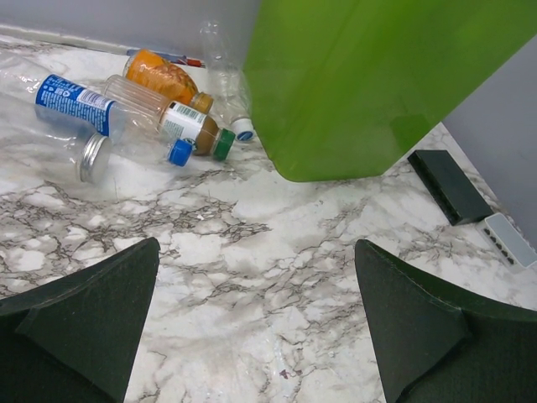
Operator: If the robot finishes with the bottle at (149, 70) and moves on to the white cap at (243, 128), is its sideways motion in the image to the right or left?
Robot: right
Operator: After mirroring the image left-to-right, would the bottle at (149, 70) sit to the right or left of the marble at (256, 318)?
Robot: right
